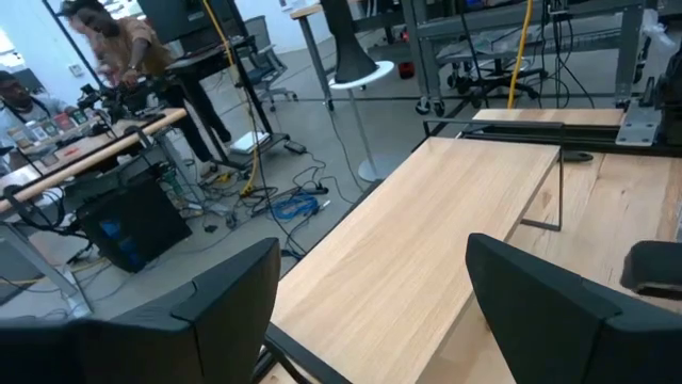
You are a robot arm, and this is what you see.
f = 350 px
Question: What's the depth to the spot at (460, 192)? (in m)
Answer: 0.44 m

Question: What's the range from the camera to the spot at (104, 284)? (in m)
Answer: 2.28 m

Question: How far back from the lens is the spot at (633, 276)? (in m)
Answer: 0.22 m

Question: Work out whether the spot at (616, 246) or the spot at (166, 245) is the more distant one.
Answer: the spot at (166, 245)

Question: Does the spot at (482, 54) lie beyond 4 m of the camera? (Y/N)
Answer: N

Question: What is the true 3D distance from the spot at (633, 276) to the spot at (460, 192)? (in m)
Answer: 0.23 m

Question: What is the distance between the spot at (59, 256) and the spot at (166, 245), measured point to point? (in m)
Answer: 1.06 m

Question: Estimate, in the real 3D scene, the distance from the spot at (482, 54) to the spot at (616, 246). (in m)
Answer: 2.23 m

